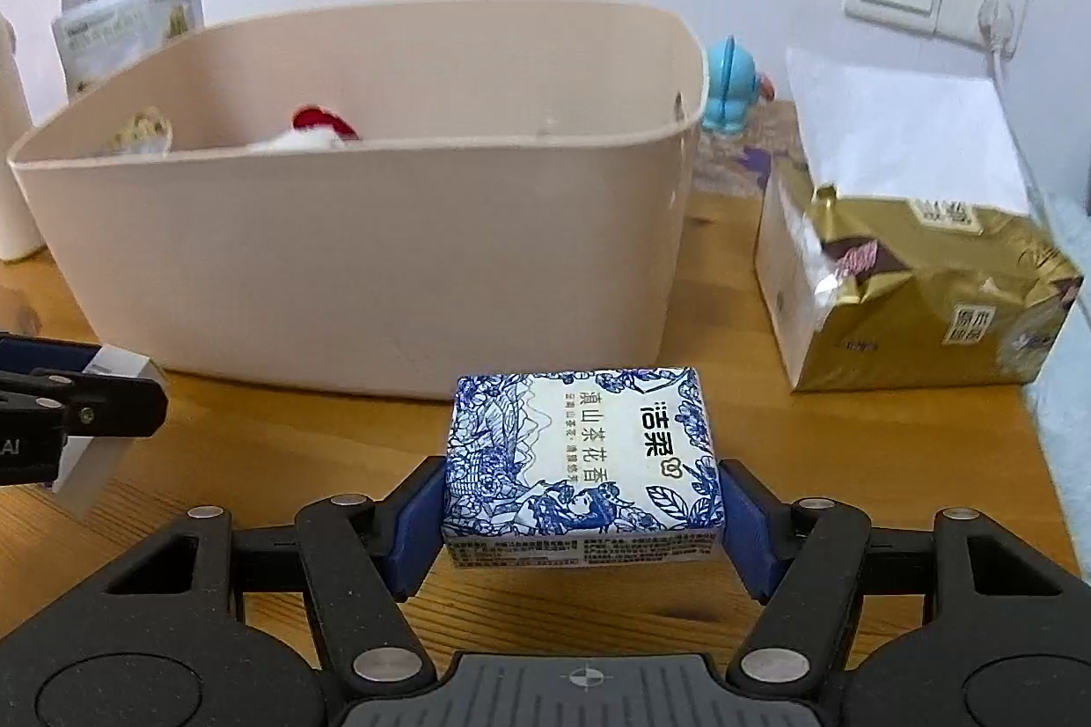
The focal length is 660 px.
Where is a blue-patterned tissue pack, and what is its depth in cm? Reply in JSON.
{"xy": [583, 464], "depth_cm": 12.8}
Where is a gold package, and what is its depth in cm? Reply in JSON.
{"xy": [918, 292], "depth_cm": 22.6}
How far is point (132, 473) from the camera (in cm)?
21.6
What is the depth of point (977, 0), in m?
0.443
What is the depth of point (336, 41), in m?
0.336
